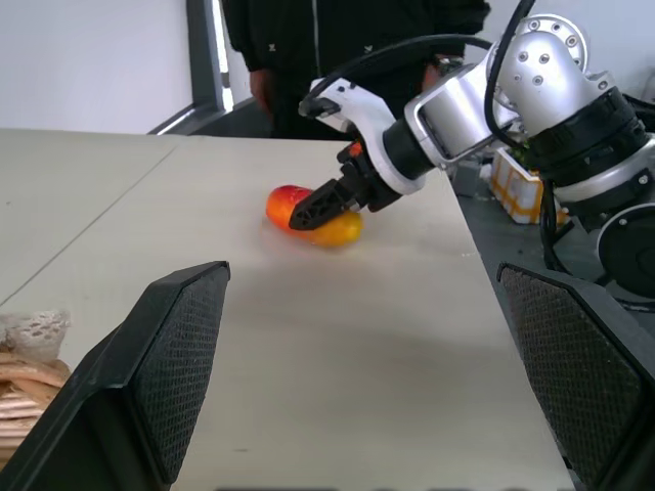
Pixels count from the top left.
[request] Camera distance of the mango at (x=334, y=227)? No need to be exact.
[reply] About 0.36 meters
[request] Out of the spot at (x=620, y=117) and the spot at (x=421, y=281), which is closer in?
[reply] The spot at (x=620, y=117)
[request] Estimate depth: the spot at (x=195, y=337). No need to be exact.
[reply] About 0.08 meters
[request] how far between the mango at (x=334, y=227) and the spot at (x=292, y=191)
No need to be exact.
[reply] About 0.07 meters
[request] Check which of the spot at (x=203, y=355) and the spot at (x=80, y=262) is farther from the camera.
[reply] The spot at (x=80, y=262)
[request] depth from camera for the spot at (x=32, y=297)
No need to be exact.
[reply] About 0.32 meters
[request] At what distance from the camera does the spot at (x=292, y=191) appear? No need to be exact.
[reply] About 0.40 meters
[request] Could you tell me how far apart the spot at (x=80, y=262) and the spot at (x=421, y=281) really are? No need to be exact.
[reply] About 0.30 meters
